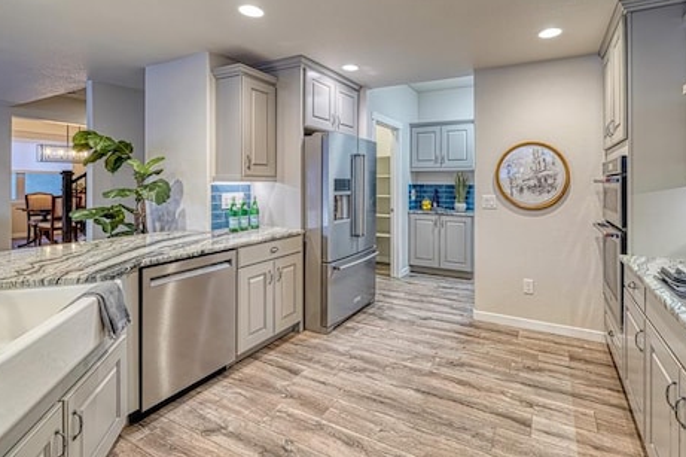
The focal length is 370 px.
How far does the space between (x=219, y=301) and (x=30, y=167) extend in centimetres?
972

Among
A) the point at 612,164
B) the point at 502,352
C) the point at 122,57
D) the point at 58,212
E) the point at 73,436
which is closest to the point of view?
the point at 73,436

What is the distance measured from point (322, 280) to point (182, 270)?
127 cm

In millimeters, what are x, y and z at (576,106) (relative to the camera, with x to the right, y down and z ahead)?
(1993, -1040, 2822)

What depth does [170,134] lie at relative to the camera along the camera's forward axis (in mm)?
3406

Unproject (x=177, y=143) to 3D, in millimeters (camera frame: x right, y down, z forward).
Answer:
(-1425, -769, 3376)

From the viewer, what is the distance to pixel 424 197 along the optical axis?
5.61 meters

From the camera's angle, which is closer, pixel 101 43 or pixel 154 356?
pixel 154 356

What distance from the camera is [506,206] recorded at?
324 cm

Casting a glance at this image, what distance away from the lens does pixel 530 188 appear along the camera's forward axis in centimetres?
309

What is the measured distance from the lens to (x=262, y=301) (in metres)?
3.00

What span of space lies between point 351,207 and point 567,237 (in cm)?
196

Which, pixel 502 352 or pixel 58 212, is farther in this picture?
pixel 58 212

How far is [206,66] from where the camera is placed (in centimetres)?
314

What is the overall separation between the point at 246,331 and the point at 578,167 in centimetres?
298

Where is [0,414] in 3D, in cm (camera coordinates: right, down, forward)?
(-87, 47, 110)

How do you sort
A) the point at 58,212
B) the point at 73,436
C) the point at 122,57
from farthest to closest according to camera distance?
1. the point at 58,212
2. the point at 122,57
3. the point at 73,436

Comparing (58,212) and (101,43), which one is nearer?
(101,43)

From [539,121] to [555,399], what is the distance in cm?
221

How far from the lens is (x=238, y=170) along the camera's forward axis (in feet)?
10.3

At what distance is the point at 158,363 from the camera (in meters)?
2.32

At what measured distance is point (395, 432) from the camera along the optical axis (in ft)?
6.63

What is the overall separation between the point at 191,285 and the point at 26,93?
4.35 meters
